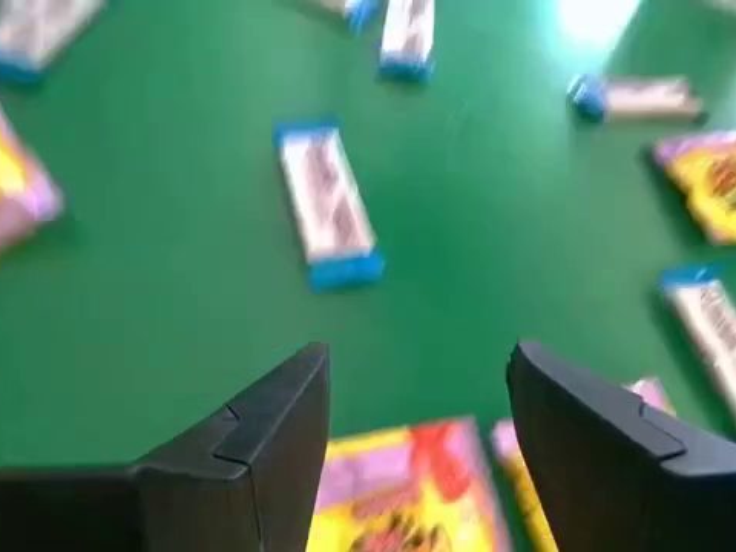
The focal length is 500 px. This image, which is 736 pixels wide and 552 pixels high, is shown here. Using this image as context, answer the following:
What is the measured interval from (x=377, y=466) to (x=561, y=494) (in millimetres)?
110

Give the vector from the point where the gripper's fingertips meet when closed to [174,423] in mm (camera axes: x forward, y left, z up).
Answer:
(76, 85, -36)

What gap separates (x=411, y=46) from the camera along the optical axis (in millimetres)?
305

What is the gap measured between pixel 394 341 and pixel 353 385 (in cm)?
2.7

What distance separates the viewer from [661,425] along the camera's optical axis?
0.218ft

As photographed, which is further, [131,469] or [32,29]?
[32,29]

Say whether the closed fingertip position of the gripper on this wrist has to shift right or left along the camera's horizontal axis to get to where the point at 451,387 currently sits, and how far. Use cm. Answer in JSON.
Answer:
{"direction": "right", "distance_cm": 2.2}

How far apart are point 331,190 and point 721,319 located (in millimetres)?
198

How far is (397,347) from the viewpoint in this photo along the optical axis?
21.3cm

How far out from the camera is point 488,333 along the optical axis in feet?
0.727

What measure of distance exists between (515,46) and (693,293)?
0.659 feet

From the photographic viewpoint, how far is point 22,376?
0.610 feet

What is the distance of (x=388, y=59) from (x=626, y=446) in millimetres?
280

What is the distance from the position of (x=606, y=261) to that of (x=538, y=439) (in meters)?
0.192

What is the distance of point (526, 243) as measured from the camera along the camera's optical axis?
25.1 cm

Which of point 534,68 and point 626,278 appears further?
point 534,68

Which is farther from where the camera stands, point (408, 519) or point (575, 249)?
point (575, 249)

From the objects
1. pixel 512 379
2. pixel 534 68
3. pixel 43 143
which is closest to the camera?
pixel 512 379

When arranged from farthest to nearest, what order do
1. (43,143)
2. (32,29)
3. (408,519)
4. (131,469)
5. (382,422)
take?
(32,29)
(43,143)
(382,422)
(408,519)
(131,469)

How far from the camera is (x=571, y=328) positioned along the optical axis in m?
0.229

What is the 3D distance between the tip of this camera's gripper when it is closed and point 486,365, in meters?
0.113

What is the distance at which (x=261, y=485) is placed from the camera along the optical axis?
0.060 meters

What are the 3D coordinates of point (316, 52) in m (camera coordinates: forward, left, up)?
(0.304, 0.031, 0.136)

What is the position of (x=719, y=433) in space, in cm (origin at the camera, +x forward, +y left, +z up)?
(21.2, -15.4, -6.9)

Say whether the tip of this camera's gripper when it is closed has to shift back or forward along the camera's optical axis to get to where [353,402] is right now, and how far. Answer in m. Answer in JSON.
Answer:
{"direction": "forward", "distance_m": 0.089}

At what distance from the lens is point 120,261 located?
0.215m

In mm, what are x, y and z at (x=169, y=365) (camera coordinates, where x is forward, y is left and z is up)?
(195, 78, -35)
